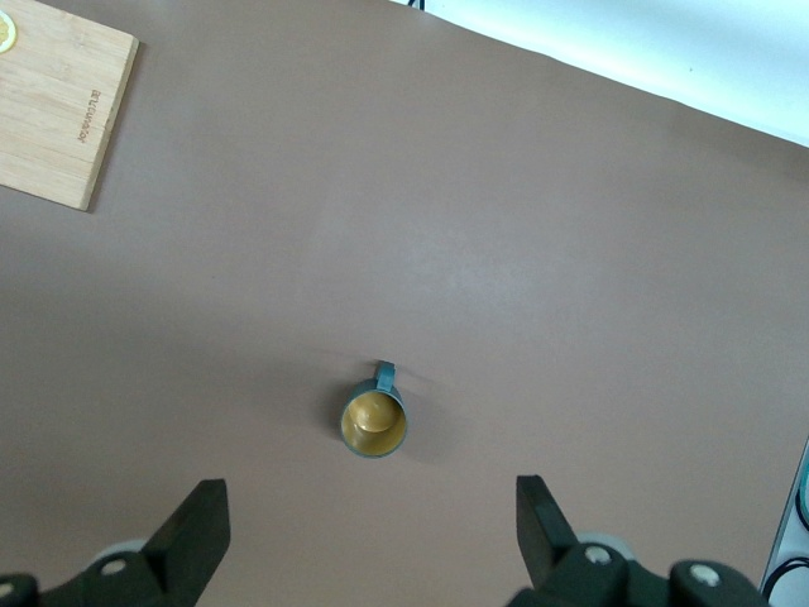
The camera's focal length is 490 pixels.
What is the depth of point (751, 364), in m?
0.698
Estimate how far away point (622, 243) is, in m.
0.685
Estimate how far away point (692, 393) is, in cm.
69.5
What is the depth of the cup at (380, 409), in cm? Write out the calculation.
Actual size ≈ 8.2 cm
Edges: (343, 409), (403, 409)
Apparent size = 403 - 343 = 60 px
Depth = focal length × actual size / apparent size = 490 × 8.2 / 60 = 67.0 cm
